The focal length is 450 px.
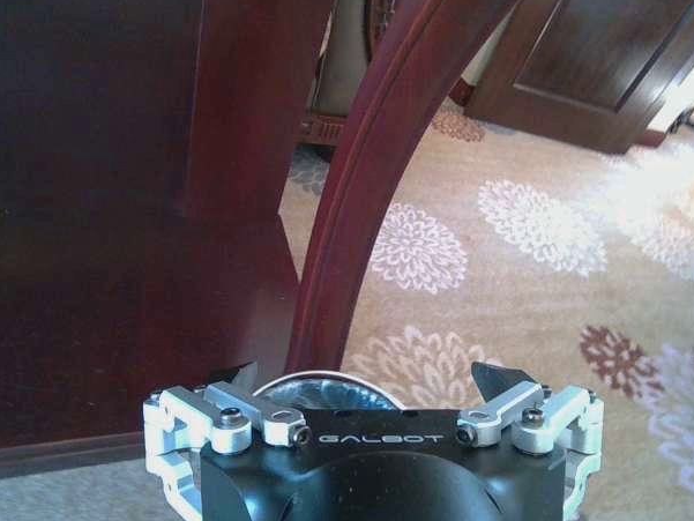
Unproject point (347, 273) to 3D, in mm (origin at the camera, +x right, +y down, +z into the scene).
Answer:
(0, 15, 531)

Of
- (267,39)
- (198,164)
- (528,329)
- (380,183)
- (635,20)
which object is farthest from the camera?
(635,20)

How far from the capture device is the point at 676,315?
1.267 m

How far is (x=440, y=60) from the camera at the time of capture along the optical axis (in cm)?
36.5

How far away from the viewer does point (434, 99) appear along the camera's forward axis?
0.401 m

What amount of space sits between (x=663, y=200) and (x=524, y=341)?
136.5cm

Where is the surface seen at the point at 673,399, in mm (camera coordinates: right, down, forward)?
(738, 313, 1012)

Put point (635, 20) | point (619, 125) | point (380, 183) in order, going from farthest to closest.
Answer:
point (619, 125), point (635, 20), point (380, 183)

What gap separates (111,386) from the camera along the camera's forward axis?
0.581 metres

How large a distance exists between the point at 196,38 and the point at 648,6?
1.779 m

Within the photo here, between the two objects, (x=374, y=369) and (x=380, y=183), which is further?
(x=374, y=369)

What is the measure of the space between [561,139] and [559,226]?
77.3cm

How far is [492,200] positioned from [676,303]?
0.607 meters

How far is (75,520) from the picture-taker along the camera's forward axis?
0.532 metres

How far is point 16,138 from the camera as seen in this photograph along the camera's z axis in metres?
0.666

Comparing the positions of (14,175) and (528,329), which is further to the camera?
(528,329)

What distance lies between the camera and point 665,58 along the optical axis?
1.808 meters

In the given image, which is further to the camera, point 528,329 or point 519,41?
point 519,41

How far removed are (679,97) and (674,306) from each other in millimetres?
1502

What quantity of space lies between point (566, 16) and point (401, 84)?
1669 millimetres

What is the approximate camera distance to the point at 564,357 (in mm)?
1002

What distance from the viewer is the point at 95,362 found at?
596mm

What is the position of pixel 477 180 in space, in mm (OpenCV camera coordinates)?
(432, -264, 1502)
